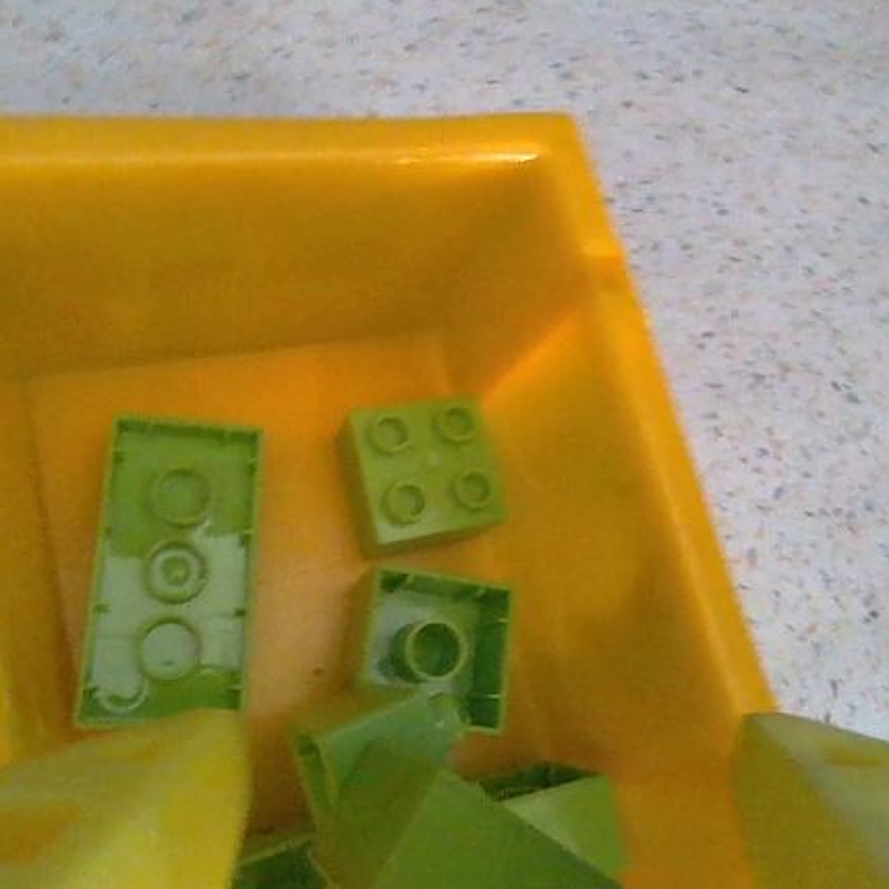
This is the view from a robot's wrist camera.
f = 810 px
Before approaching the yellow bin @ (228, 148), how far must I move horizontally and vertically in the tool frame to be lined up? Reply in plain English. You'd move 4.2 cm left and 5.9 cm up.
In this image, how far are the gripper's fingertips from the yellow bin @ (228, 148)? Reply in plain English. I'd put it at 9.9 cm.
